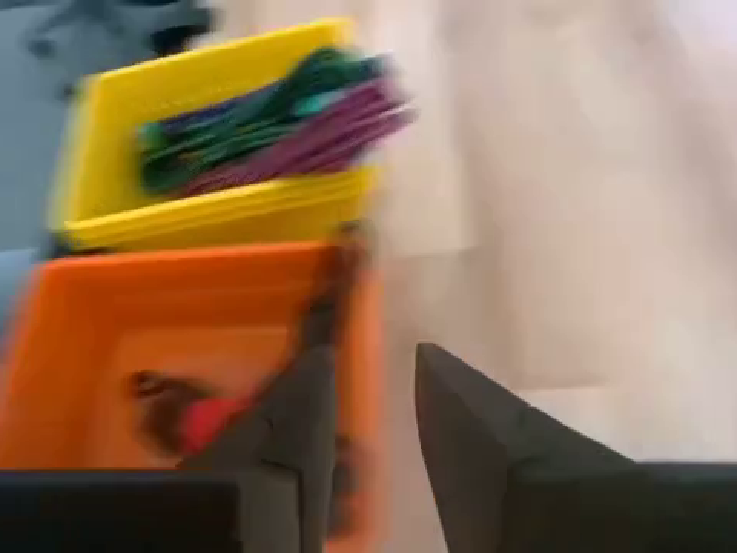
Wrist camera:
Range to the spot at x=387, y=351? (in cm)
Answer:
Around 25.1 centimeters.
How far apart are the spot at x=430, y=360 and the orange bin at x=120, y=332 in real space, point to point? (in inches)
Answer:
Around 8.2 inches.
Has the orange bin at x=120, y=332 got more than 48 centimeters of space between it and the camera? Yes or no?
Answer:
No.
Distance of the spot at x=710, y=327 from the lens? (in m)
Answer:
Around 0.238 meters.
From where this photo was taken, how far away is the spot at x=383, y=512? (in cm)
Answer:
Around 21.6 centimeters.
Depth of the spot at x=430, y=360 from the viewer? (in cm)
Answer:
Around 9.6 centimeters.
